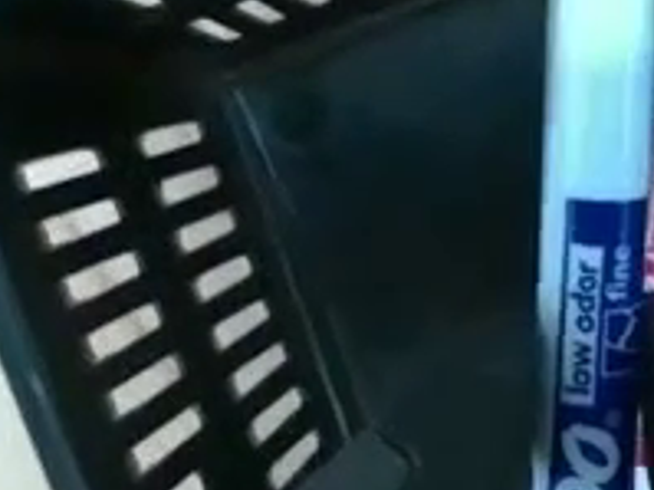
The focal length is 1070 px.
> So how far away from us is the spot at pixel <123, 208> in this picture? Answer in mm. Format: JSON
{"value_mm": 135}
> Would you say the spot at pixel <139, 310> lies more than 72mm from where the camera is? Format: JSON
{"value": true}
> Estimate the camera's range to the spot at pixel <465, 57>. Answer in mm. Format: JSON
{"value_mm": 151}
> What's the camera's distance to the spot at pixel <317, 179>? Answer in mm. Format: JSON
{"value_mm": 159}
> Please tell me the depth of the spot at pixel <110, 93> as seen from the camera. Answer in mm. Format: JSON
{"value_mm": 136}
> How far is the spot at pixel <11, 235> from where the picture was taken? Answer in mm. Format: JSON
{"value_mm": 118}
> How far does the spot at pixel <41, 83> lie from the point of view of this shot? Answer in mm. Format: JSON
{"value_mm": 125}
